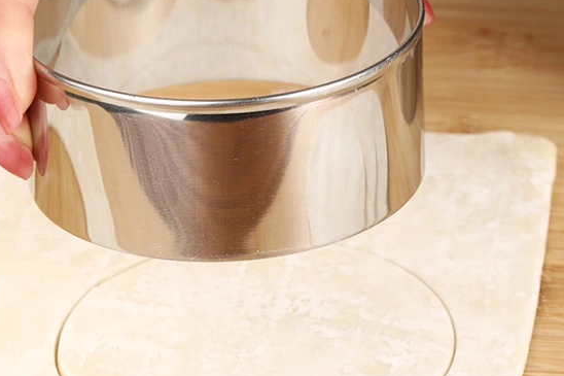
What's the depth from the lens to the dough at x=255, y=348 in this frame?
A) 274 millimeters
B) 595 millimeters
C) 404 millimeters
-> C) 404 millimeters
